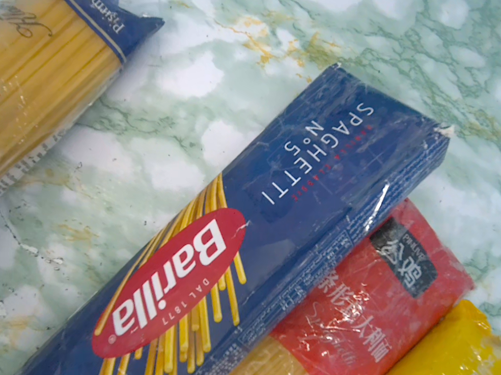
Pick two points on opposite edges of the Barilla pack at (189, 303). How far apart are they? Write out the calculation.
Physical span ~ 6.7 cm
Edge pixels: (139, 252), (242, 358)
Span in the image = sqrt((242 - 139)**2 + (358 - 252)**2) = 148 px
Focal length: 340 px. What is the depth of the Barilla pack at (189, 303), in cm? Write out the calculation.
Depth = focal length * physical span / span in the image = 340 * 6.7 / 148 = 15.4 cm
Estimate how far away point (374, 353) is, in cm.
17.4
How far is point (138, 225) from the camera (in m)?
0.200
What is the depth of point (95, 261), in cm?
19.7
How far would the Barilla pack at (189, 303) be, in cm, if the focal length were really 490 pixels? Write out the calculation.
Depth = focal length * physical span / span in the image = 490 * 6.7 / 148 = 22.2 cm
